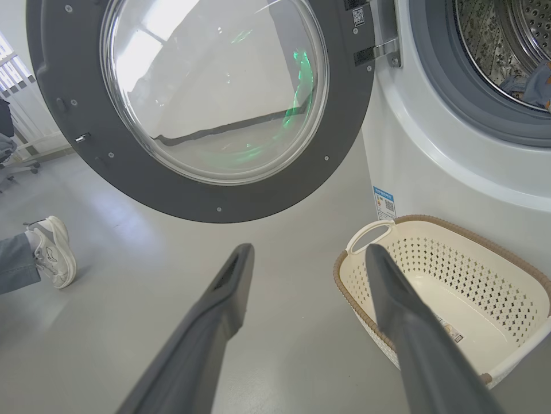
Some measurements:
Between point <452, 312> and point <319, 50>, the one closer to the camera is point <319, 50>.
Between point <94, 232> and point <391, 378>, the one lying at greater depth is point <94, 232>.
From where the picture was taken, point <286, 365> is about 50.9 cm away.
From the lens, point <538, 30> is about 46.2 cm away.
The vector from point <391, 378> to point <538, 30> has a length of 66.9 cm.
